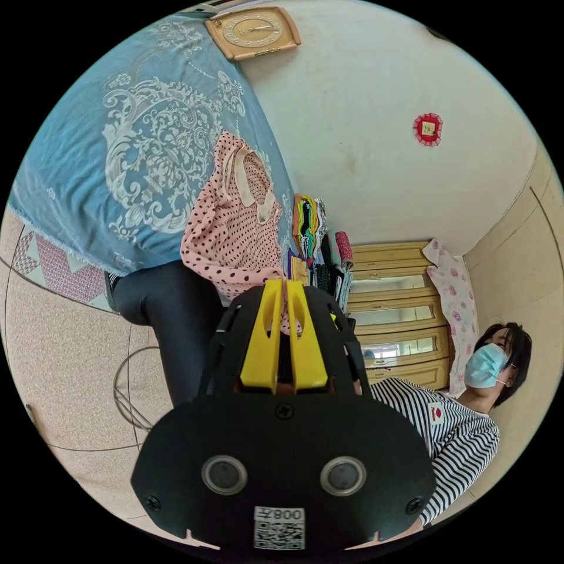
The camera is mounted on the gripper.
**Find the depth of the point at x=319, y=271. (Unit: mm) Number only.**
1657

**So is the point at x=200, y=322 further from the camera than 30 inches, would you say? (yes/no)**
no

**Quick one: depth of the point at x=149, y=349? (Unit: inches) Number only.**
27.9

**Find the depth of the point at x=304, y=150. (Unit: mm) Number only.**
1055

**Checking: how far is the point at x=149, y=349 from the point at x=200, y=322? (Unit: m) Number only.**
0.770

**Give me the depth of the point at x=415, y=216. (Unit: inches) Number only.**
62.4

